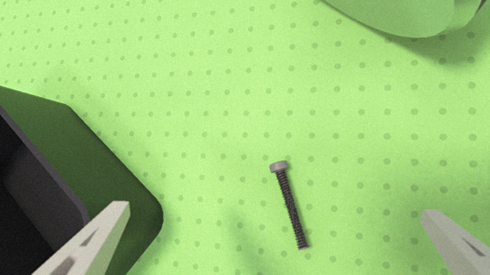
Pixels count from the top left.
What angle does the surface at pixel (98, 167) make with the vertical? Approximately 0°
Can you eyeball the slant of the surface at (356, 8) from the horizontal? Approximately 90°
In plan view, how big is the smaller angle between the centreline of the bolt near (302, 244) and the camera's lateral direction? Approximately 73°
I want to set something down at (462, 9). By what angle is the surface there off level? Approximately 86°
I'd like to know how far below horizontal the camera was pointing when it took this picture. Approximately 70°
